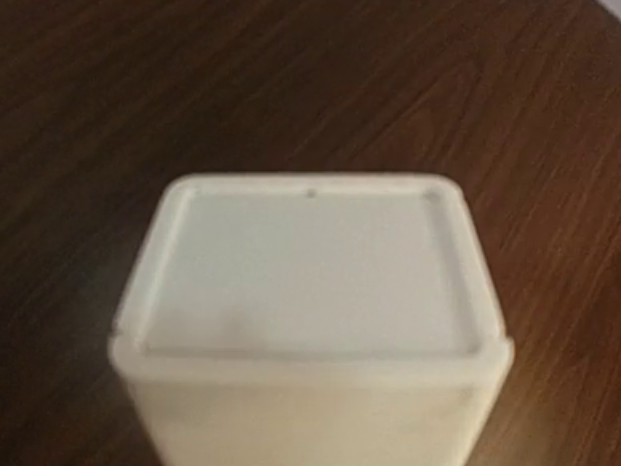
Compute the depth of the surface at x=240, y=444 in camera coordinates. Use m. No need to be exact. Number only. 0.04
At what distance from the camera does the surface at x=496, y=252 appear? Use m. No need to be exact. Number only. 0.34
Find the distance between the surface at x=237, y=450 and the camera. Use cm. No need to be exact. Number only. 4
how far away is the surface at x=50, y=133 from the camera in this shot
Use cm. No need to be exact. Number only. 29
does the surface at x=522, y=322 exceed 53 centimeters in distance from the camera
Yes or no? No
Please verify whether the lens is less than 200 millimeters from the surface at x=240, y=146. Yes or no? No
